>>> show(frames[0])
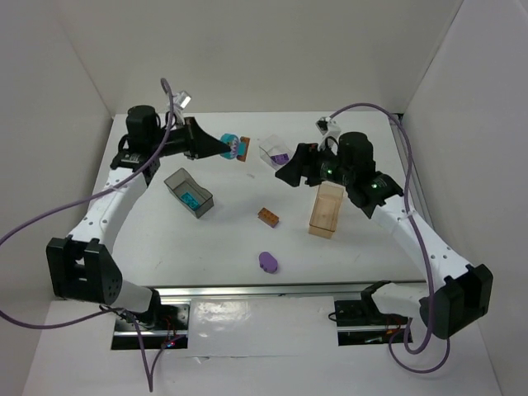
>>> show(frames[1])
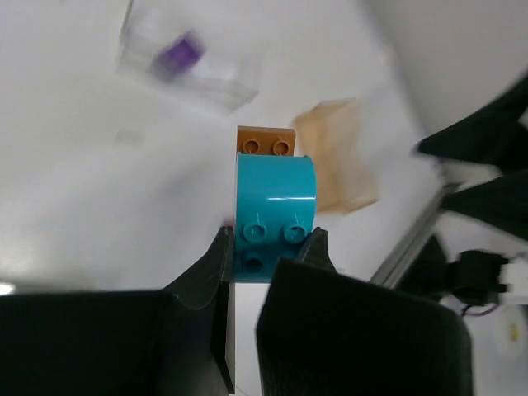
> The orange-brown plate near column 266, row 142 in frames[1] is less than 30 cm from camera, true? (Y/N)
Y
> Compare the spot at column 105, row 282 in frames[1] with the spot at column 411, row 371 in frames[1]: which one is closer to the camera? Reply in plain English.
The spot at column 411, row 371 in frames[1] is in front.
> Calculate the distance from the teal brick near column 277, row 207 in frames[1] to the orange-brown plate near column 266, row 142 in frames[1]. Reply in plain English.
Estimated: 5.9 cm.
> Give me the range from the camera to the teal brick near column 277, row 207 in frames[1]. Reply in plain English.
Somewhere near 12.8 cm.
